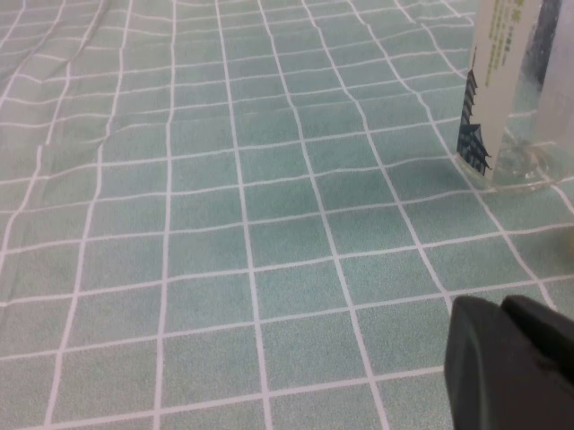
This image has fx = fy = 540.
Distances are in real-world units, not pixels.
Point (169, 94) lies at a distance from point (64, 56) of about 144 mm.
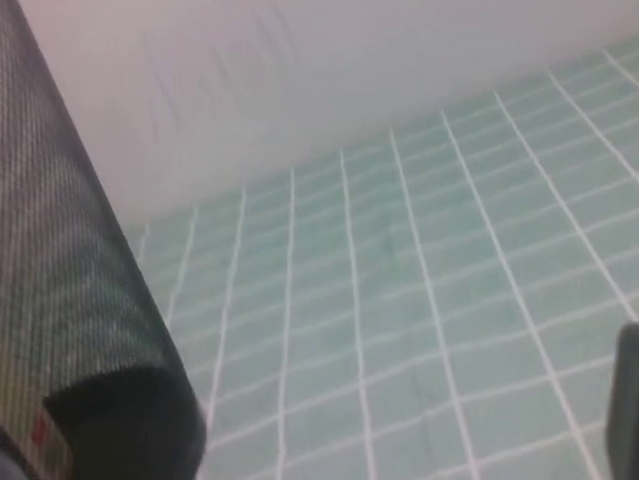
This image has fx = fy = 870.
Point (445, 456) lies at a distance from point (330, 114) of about 419 mm.
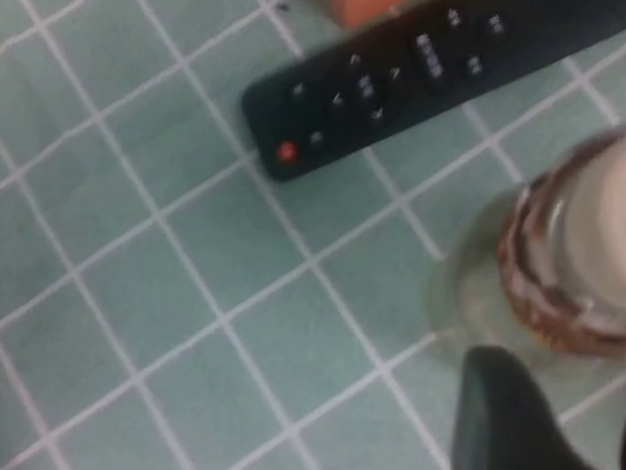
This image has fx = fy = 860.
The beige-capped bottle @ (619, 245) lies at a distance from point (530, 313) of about 38 mm.
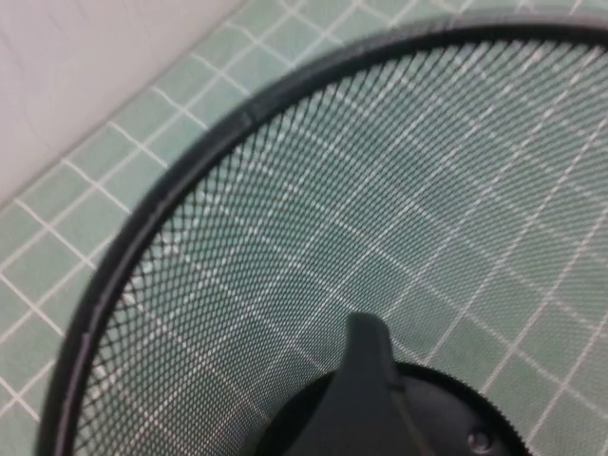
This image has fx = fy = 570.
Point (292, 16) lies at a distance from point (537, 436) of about 408 mm.
